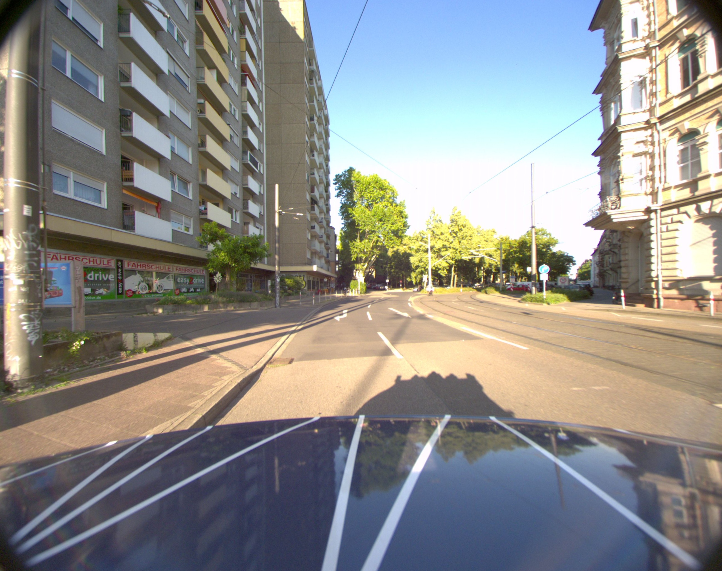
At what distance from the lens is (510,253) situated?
170 feet

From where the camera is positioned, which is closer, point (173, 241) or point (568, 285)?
point (173, 241)

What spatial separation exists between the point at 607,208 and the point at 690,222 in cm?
291

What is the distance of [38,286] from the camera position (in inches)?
146

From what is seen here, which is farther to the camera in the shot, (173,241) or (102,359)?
(173,241)

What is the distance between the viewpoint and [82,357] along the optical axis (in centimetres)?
474

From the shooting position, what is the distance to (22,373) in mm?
3408

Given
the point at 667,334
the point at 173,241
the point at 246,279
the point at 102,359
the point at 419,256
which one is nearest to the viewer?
the point at 102,359

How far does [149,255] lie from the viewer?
1587 cm

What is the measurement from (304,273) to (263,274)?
527cm

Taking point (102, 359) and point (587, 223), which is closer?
point (102, 359)

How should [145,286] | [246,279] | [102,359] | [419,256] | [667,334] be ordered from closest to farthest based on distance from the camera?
[102,359] < [667,334] < [145,286] < [246,279] < [419,256]

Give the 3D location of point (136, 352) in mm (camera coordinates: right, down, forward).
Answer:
(-5120, 1450, 5745)

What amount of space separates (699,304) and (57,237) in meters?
27.4

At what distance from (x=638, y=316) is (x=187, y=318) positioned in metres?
19.3

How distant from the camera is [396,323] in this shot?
9.55 m

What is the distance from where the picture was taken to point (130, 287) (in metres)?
14.6

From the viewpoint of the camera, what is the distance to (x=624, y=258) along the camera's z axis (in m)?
14.9

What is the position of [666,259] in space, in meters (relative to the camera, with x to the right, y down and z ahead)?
(14.53, -1.37, 12.13)

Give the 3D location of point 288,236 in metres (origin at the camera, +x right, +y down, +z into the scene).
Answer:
(-10.13, -7.11, 34.88)

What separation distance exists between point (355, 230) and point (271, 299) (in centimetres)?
4727

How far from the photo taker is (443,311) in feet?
41.8

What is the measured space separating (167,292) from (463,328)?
19201 mm
